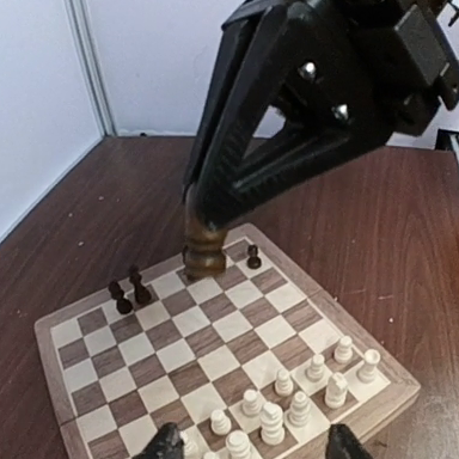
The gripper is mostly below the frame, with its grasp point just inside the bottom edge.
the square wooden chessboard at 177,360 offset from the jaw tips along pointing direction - 8.3 inches
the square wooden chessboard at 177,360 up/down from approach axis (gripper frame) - down 6.5 inches
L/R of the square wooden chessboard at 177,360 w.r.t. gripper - left
